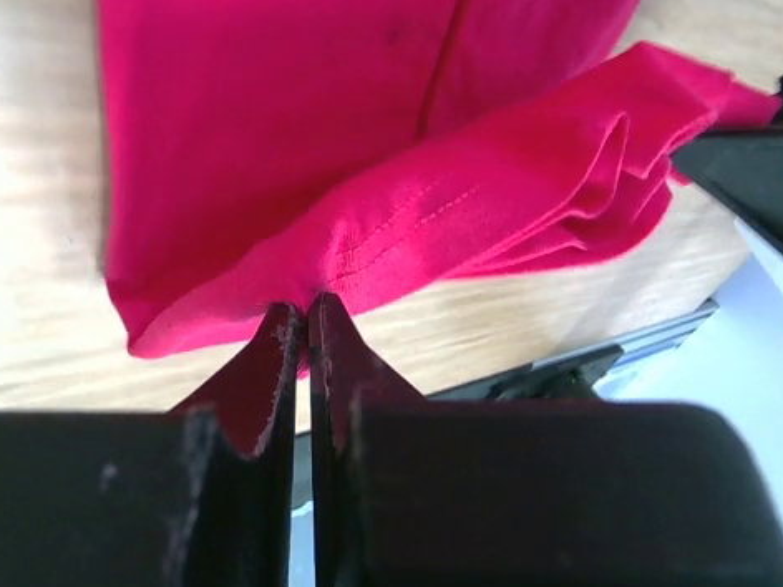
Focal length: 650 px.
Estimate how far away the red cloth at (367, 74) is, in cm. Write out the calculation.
Real size: about 17.9 cm
Endpoints: (105, 86), (692, 61)
Size in the image = sqrt((692 - 105)^2 + (86 - 61)^2) = 588 px
Depth = focal length * real size / size in the image = 650 * 17.9 / 588 = 19.8 cm
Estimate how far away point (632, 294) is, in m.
0.58
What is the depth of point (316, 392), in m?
0.09
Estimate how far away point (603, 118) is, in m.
0.18
